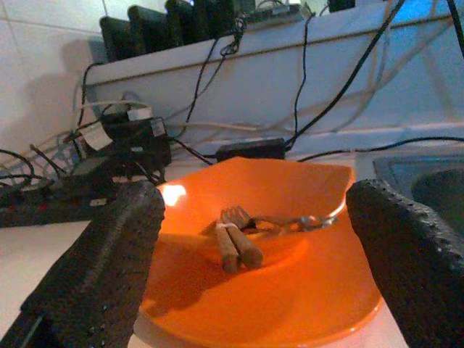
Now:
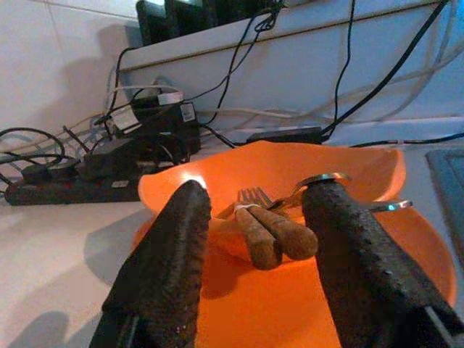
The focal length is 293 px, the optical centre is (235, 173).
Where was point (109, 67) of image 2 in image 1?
[74, 83]
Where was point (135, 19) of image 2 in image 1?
[98, 34]
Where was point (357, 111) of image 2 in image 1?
[314, 123]
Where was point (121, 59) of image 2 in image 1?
[87, 74]
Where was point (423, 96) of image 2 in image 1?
[369, 110]
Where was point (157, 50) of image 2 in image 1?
[124, 66]
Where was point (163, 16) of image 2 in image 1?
[128, 32]
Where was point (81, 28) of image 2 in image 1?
[44, 45]
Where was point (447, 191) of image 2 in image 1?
hidden
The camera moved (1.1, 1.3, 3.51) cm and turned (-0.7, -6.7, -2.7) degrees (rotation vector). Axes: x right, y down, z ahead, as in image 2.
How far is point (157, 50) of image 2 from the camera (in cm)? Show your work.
In image 1: (124, 66)
Lens distortion: small
With the camera's turn undone = (124, 66) rotated by (0.7, 6.7, 2.7) degrees = (166, 62)
Disparity in y = 62 - 50 = 12 px
Pixels from centre = 62 - 173 = -111 px
Depth = (focal length · move down - pixels from centre · move ahead) / disparity = (293 · 1.3 - (-111) · 3.51) / 12 = (380.9 - (-389.61)) / 12 = 770.51 / 12 = 64.2 cm
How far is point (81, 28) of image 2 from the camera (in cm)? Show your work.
In image 1: (44, 45)
Lens distortion: small
With the camera's turn undone = (44, 45) rotated by (0.7, 6.7, 2.7) degrees = (94, 41)
Disparity in x = 94 - 81 = 13 px
Pixels from centre = 94 - 235 = -141 px
Depth = (focal length · move right - pixels from centre · move ahead) / disparity = (293 · 1.1 - (-141) · 3.51) / 13 = (322.3 - (-494.91)) / 13 = 817.21 / 13 = 62.9 cm
